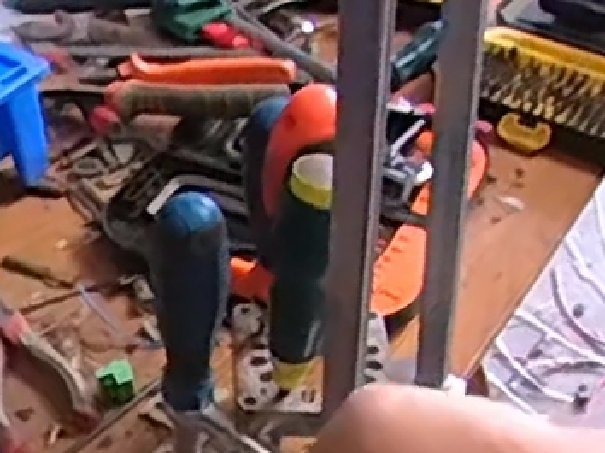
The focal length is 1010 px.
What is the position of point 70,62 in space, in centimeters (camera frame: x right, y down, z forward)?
(-17.1, -12.1, 75.8)

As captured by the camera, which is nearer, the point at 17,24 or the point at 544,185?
the point at 544,185

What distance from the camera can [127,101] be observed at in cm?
70.2

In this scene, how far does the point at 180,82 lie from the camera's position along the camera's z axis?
69.9 centimetres

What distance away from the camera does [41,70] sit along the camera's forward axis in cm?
64.8

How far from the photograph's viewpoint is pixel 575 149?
2.314 ft

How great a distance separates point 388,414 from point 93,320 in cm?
47.4

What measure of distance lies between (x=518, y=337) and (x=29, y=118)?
3.172ft

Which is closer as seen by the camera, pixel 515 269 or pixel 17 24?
pixel 515 269

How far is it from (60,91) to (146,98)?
0.259 ft

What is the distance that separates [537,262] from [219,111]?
236 mm

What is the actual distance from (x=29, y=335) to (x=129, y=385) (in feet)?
0.220

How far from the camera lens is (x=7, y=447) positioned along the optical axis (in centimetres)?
53.2

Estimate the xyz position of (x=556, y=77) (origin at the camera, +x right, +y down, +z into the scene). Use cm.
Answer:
(18.5, -10.8, 74.3)

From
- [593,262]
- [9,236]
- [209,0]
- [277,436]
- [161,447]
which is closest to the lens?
[277,436]

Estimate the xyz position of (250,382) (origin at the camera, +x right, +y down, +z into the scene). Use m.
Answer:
(-0.024, 0.070, 0.455)

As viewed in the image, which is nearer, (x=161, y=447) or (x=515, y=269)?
(x=161, y=447)

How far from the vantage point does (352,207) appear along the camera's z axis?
32.9 centimetres

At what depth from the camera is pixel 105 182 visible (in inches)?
27.52

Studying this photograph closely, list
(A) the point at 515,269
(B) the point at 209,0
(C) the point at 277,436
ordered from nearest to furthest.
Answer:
(C) the point at 277,436
(A) the point at 515,269
(B) the point at 209,0

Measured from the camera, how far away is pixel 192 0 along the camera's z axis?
0.778 meters

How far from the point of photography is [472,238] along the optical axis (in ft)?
2.226

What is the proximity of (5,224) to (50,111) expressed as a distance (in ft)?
0.348
